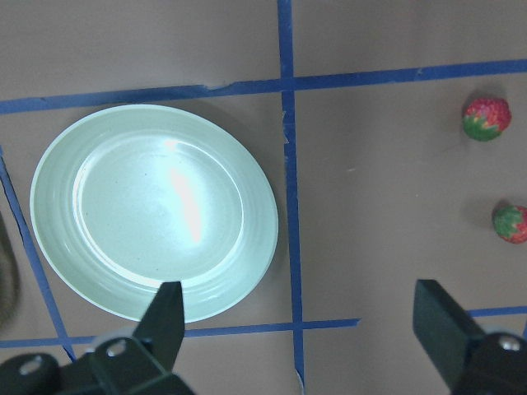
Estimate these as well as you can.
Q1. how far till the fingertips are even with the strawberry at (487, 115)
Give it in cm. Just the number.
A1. 13.9

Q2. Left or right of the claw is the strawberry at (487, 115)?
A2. right

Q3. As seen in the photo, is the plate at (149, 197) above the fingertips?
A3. yes

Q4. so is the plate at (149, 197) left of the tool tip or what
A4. yes

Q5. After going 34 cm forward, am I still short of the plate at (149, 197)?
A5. no

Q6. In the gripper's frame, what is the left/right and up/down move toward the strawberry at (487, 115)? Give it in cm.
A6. 14.3 right, 7.1 up

